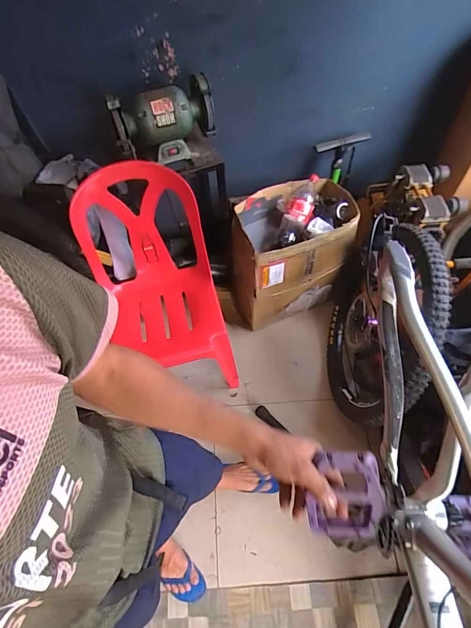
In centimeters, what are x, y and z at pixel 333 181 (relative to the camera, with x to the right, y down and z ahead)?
(39.5, -53.5, 143.1)

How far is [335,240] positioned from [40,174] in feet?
3.418

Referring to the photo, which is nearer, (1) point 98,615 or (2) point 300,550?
(1) point 98,615

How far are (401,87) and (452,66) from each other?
0.154 meters

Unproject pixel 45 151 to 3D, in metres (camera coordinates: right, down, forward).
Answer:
(-0.684, -0.586, 1.275)

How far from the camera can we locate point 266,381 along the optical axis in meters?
1.559

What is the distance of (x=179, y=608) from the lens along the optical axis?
3.646 feet

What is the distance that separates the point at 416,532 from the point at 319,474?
22.2cm

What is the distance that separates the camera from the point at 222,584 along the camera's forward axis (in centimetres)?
114.7

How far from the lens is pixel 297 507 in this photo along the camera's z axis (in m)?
0.470

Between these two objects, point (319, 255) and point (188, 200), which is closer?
point (188, 200)

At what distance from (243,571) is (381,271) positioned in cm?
114.9

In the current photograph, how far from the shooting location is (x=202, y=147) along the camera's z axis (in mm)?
1181

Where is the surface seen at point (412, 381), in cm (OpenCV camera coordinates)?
(47.0, 18.0, 94.2)

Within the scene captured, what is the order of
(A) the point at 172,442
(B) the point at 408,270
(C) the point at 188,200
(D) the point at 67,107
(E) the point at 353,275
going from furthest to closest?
(E) the point at 353,275
(D) the point at 67,107
(C) the point at 188,200
(A) the point at 172,442
(B) the point at 408,270

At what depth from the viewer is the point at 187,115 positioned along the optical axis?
3.347 ft

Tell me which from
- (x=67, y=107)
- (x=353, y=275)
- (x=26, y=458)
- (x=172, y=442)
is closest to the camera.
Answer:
(x=26, y=458)

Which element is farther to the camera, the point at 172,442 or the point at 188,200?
the point at 188,200

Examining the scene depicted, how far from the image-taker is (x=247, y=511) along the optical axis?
1263mm

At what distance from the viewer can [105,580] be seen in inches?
13.43

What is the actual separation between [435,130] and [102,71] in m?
1.171

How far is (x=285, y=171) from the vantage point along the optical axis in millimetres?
1373

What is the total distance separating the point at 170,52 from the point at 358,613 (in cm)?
177.2
